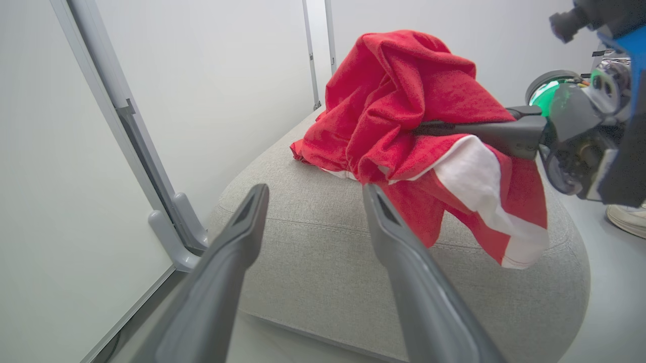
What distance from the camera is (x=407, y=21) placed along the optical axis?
1.13 meters

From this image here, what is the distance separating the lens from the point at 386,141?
154mm

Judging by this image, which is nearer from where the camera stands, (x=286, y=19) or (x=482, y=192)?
(x=482, y=192)

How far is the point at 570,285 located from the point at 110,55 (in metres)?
0.82

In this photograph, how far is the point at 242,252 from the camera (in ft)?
0.25

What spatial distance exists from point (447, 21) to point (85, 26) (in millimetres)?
1250

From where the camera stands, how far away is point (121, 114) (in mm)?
515

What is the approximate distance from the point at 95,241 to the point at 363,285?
21.07 inches

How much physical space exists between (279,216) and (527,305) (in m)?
0.31

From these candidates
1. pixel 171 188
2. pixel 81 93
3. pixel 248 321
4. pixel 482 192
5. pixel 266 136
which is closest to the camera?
pixel 482 192

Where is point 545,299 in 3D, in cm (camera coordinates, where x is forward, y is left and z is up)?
(24.8, -23.4, -13.3)

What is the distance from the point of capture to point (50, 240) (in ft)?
1.33

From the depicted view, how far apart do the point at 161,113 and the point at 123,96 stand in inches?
3.51

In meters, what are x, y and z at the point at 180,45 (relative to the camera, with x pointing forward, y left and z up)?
(0.625, 0.372, 0.335)

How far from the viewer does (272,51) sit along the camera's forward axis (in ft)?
3.35

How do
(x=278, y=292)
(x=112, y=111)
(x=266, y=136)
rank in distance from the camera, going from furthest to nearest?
(x=266, y=136) > (x=112, y=111) > (x=278, y=292)

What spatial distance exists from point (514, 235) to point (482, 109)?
9.3 centimetres

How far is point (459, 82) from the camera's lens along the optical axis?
0.16m

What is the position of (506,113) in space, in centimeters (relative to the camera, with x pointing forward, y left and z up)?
(15.9, -12.0, 4.0)

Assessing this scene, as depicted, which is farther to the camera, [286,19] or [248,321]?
[286,19]

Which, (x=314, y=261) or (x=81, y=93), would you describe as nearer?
(x=314, y=261)

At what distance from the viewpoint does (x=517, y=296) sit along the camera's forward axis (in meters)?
0.25

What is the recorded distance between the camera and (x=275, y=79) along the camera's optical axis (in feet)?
3.46
